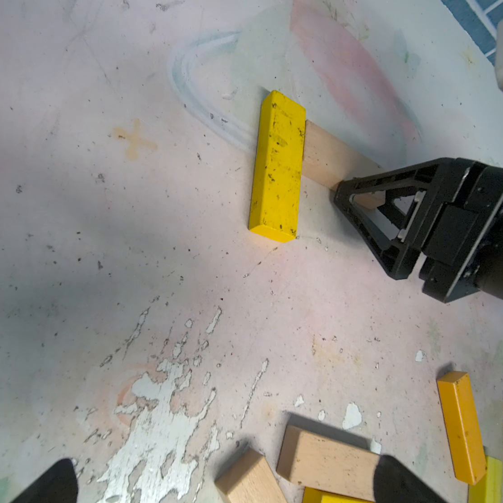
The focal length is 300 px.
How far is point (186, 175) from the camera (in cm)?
18.0
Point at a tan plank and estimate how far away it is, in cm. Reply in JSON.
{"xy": [248, 487], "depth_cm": 17.0}
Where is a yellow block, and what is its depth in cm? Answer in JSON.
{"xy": [275, 177], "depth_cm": 19.8}
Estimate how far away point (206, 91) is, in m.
0.192
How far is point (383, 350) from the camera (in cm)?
25.2
